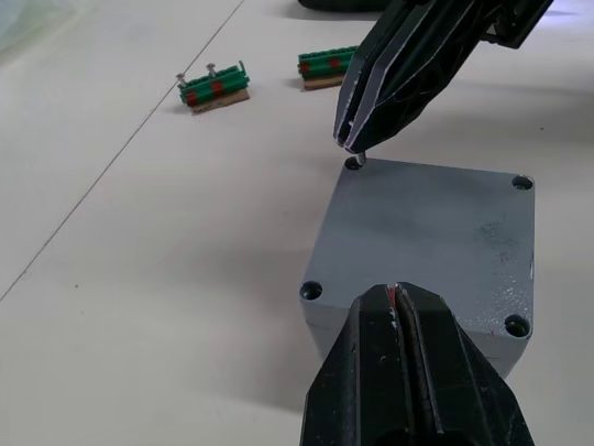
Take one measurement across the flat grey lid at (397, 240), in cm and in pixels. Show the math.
Physical size ≈ 7.4 cm
Endpoints: (319, 231), (532, 258)
Size in the image = √((532 - 319)² + (258 - 231)²) = 215 px
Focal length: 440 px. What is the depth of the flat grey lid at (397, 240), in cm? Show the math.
Distance from the camera = focal length · physical size / size in the image = 440 · 7.4 / 215 = 15.1 cm
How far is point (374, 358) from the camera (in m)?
0.067
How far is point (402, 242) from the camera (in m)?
0.152
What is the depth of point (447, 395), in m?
0.062
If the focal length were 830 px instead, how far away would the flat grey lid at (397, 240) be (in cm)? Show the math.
Distance from the camera = focal length · physical size / size in the image = 830 · 7.4 / 215 = 28.6 cm
